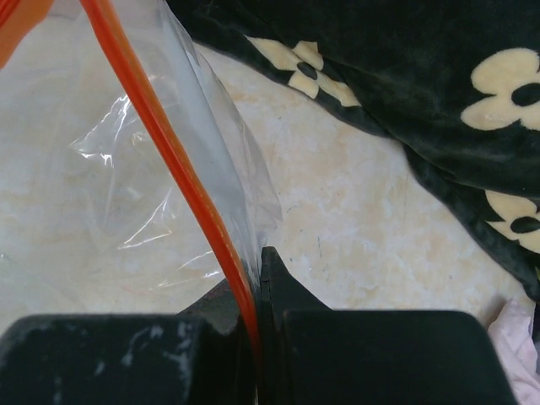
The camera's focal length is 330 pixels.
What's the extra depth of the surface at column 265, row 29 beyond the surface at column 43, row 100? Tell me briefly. About 7.4 centimeters.
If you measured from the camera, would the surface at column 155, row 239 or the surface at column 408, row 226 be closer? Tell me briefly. That would be the surface at column 155, row 239.
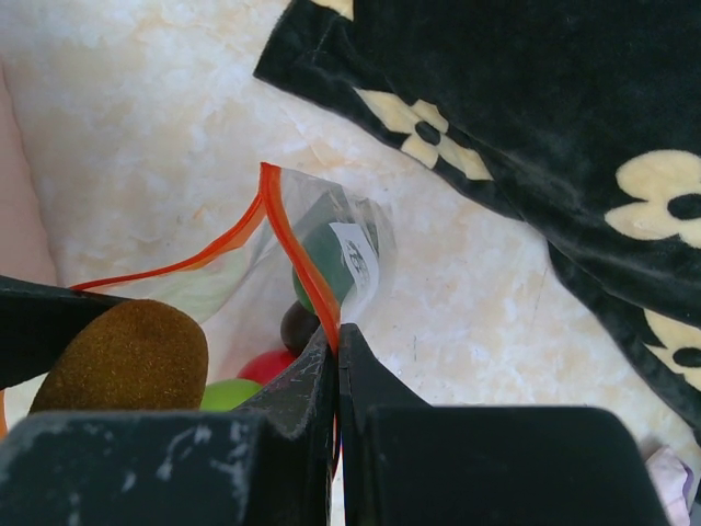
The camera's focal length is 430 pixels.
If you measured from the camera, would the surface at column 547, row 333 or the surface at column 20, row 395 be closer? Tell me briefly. That would be the surface at column 20, row 395.
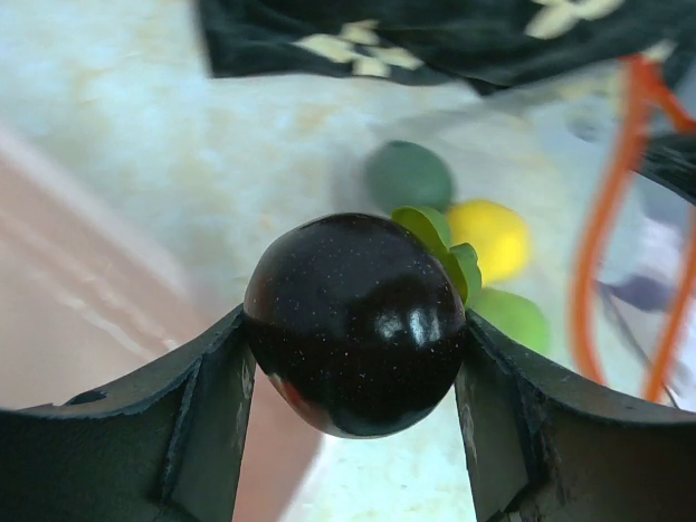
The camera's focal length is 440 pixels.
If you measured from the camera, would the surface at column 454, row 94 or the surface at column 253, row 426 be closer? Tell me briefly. That would be the surface at column 253, row 426.
